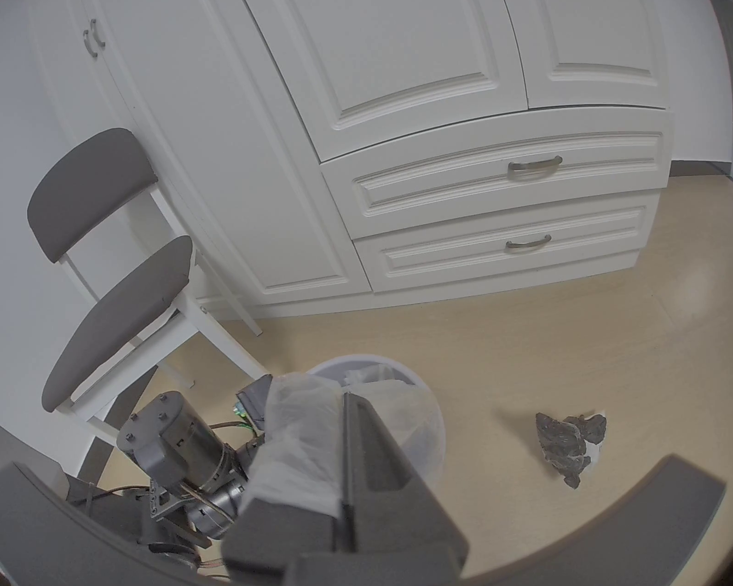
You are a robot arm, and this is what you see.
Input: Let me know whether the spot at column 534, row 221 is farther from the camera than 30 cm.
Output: yes
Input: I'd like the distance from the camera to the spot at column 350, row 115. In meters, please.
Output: 0.350 m
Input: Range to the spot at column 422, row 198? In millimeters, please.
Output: 444 mm
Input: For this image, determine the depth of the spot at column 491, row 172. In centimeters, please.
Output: 38.2 cm
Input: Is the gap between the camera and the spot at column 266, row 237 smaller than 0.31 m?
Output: no
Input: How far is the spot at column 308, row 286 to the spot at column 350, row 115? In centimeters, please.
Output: 46.1 cm
